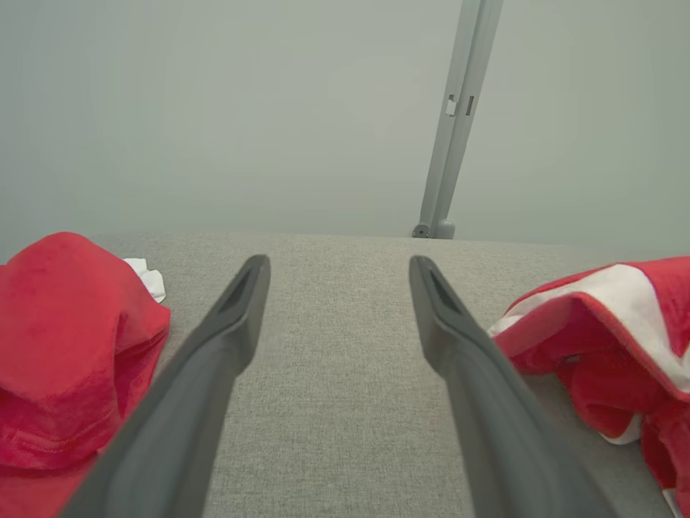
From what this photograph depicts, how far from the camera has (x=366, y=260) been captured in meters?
0.386

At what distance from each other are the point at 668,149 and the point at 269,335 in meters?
0.898

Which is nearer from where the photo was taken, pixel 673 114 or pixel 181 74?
pixel 181 74

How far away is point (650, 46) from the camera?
0.614m

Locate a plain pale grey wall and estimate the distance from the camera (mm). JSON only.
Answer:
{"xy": [228, 107], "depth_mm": 606}

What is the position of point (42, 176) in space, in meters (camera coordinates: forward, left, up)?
(0.638, 0.591, 0.160)

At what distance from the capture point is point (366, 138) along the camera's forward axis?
0.659 metres

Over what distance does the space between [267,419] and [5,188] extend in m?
0.796

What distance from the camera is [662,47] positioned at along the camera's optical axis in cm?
61.7

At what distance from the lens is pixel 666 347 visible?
0.158 m

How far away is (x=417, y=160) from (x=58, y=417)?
2.157 ft

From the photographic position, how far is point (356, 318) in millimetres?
302

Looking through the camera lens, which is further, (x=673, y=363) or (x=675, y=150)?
(x=675, y=150)

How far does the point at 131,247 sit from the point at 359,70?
0.461 meters

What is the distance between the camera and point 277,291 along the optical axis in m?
0.324

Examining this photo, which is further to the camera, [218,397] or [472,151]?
[472,151]

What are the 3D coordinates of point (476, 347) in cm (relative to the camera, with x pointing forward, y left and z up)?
(7.5, -2.7, -1.8)

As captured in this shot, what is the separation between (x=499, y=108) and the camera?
2.167 feet
